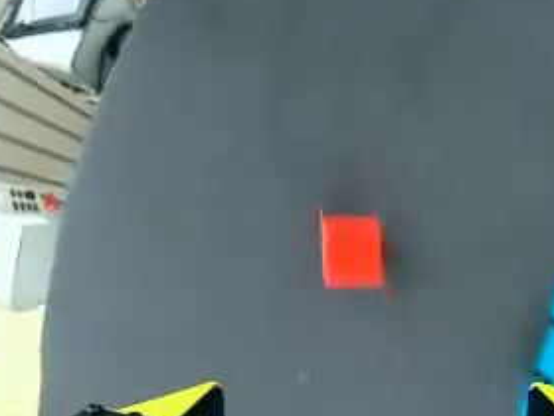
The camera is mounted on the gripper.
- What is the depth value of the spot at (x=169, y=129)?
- Depth: 0.252 m.
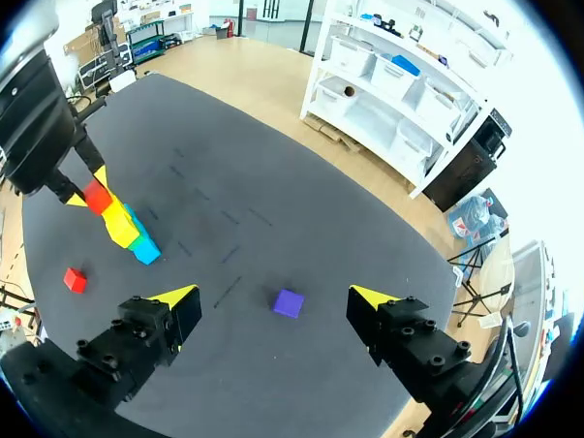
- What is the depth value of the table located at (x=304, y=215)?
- Depth: 0.332 m.
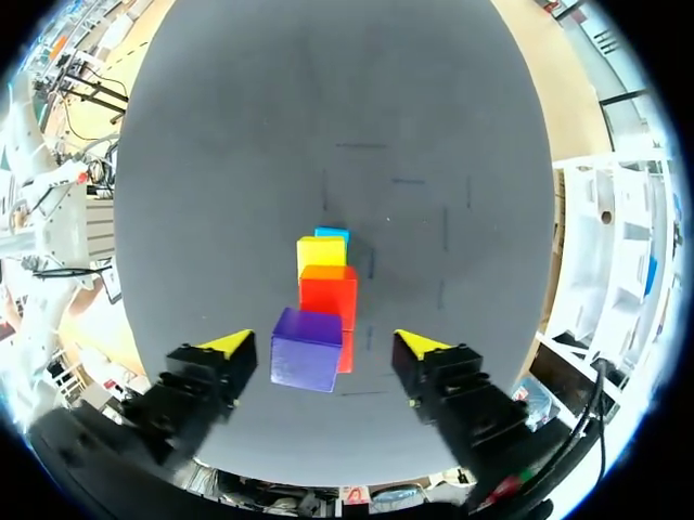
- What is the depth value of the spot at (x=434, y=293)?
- Depth: 0.238 m.
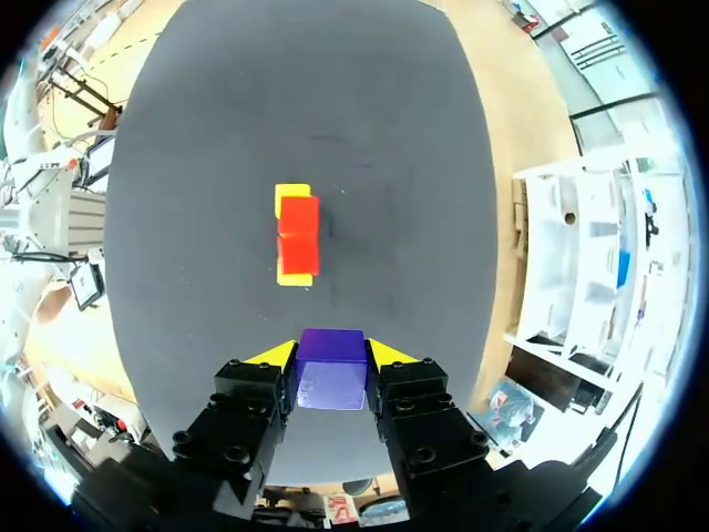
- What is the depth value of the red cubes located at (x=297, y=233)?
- Depth: 0.183 m.
